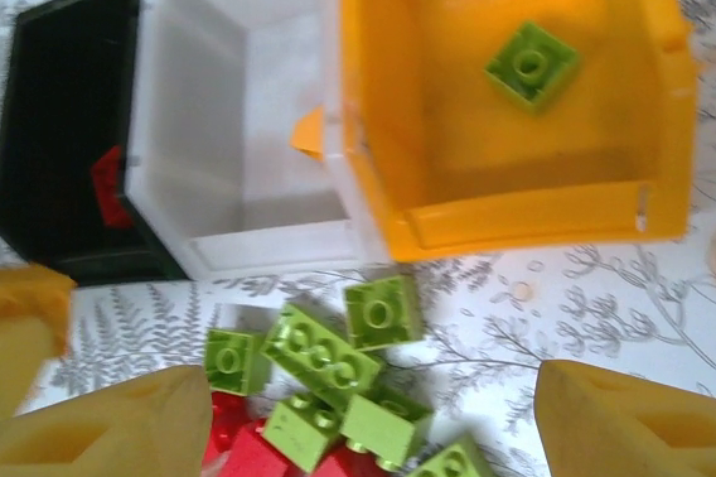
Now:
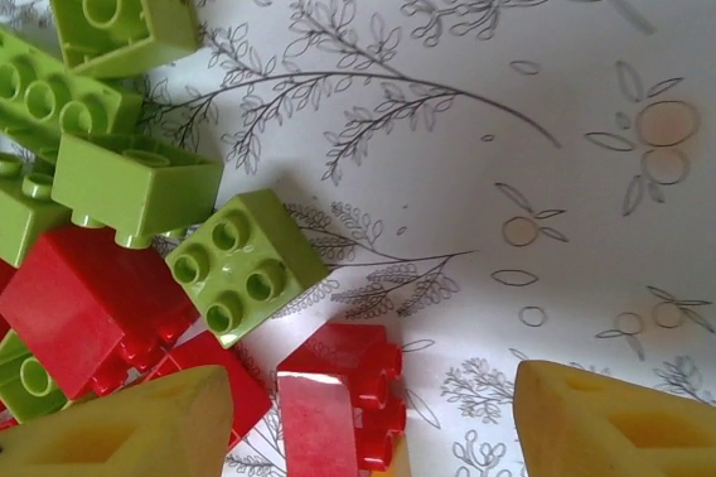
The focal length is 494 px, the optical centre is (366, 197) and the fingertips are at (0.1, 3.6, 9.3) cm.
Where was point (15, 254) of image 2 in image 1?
[309, 464]
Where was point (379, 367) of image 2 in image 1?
out of view
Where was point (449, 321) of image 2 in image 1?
out of view
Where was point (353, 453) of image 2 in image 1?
out of view
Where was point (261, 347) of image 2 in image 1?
out of view
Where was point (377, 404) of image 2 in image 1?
out of view
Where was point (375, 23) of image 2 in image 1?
[540, 337]
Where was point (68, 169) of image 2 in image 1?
[356, 417]
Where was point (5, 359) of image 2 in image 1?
out of view
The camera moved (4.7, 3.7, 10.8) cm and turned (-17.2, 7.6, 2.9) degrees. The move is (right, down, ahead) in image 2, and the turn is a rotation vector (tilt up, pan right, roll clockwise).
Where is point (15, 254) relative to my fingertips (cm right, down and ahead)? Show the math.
Same point in image 1: (309, 464)
Lens distortion: small
With the camera's turn undone = (309, 464) rotated by (17.2, -7.6, -2.9) degrees = (259, 302)
Shift in x = 259 - 15 = 244 px
Pixels from centre = 259 - 366 = -107 px
Depth = (focal length * move right - pixels from centre * move ahead) / shift = (494 * 4.7 - (-107) * 10.8) / 244 = (2321.8 - (-1155.6)) / 244 = 3477.4 / 244 = 14.3 cm
Right of the camera = (x - centre x) * depth / focal length = (15 - 366) * 14.3 / 494 = -10.2 cm
Down from the camera = (y - centre y) * depth / focal length = (254 - 197) * 14.3 / 494 = 1.7 cm
Offset = (right, down, depth) - fingertips = (-10.2, 1.7, 14.3) - (0.1, 3.6, 9.3) = (-10.3, -1.9, 5.0) cm
Between the fingers? no
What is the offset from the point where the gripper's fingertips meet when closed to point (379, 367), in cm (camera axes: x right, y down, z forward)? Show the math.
Same point in image 1: out of view, so can't triangulate
Estimated depth ~ 12.1 cm
Right of the camera = (x - centre x) * depth / focal length = (379 - 366) * 12.1 / 494 = 0.3 cm
Down from the camera = (y - centre y) * depth / focal length = (367 - 197) * 12.1 / 494 = 4.2 cm
Offset = (right, down, depth) - fingertips = (0.3, 4.2, 12.1) - (0.1, 3.6, 9.3) = (0.2, 0.6, 2.8) cm
Between the fingers? no
